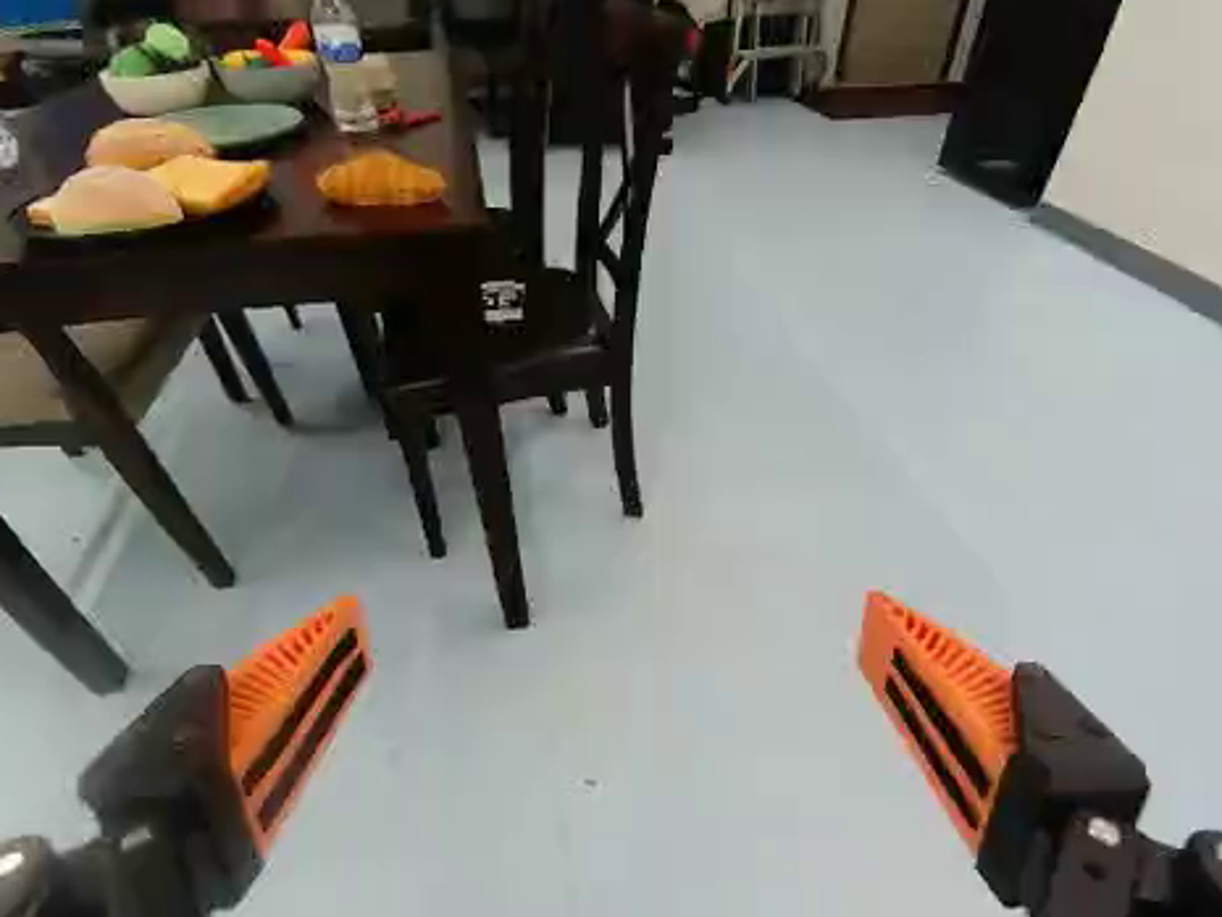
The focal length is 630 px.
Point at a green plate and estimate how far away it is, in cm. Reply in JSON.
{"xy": [229, 130], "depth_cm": 91.1}
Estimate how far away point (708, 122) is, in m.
3.89
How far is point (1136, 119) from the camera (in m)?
2.15
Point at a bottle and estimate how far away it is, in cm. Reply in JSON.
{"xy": [335, 24], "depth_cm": 85.5}
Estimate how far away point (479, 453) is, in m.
0.88
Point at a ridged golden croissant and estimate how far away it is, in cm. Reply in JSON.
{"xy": [374, 177], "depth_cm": 67.7}
